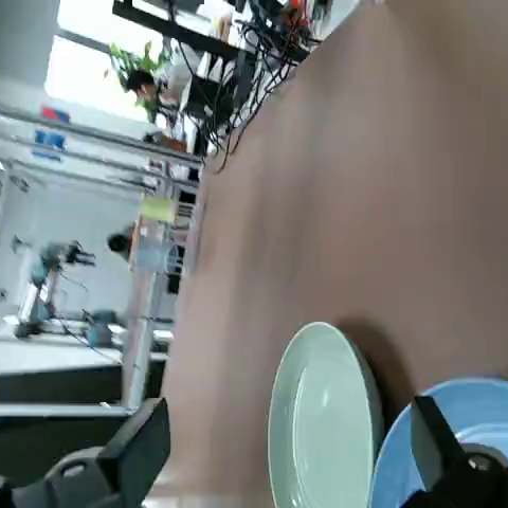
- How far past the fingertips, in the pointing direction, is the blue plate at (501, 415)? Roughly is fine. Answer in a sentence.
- The blue plate at (501, 415) is 5 cm ahead.
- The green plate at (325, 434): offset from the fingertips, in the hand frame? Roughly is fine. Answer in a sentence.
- The move is 2 cm to the right, 14 cm down and 21 cm forward.
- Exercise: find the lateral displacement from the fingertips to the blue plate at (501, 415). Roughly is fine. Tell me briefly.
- Approximately 10 cm to the right.
